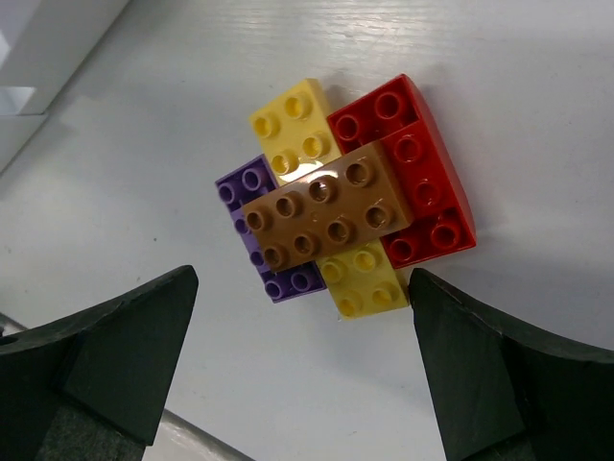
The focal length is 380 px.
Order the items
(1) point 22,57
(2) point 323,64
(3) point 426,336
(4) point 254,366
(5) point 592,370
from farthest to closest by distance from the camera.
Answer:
(4) point 254,366
(1) point 22,57
(2) point 323,64
(3) point 426,336
(5) point 592,370

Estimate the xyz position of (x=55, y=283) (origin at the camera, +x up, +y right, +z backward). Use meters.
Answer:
(-0.045, -0.214, -0.307)

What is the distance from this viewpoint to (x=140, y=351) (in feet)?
0.34

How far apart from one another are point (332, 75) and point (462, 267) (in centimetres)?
9.3

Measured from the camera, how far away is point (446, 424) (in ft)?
0.35

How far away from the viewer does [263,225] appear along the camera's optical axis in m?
0.15

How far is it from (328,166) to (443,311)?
0.06m

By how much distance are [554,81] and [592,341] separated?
0.311 feet

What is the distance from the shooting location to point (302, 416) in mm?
222

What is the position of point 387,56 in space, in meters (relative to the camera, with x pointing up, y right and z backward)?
(0.064, 0.027, -0.140)

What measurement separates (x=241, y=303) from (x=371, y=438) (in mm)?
103

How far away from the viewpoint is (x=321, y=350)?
7.84 inches

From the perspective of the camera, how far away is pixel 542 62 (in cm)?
11.9

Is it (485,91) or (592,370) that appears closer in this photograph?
(592,370)

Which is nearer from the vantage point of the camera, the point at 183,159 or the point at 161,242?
the point at 183,159

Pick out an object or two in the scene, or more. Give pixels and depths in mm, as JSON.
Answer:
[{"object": "stacked bricks", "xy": [326, 216], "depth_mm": 136}]

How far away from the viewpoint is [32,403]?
2.57 inches

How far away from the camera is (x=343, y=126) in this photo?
13.1 centimetres
